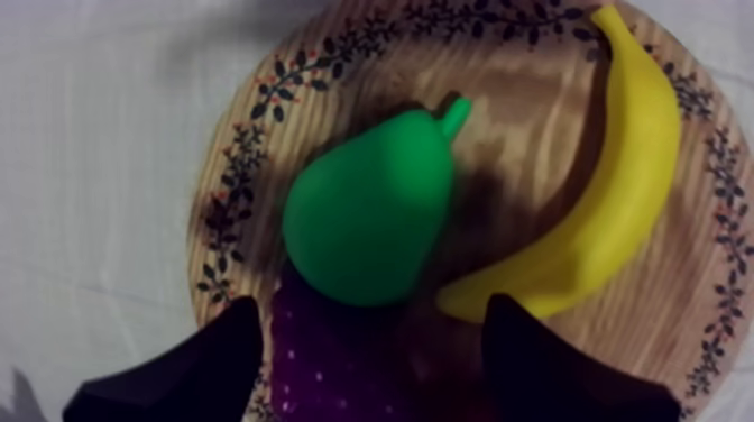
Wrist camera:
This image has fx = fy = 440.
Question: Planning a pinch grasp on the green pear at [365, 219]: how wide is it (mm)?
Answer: About 59 millimeters.

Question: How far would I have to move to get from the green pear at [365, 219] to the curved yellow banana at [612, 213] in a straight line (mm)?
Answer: About 95 millimeters.

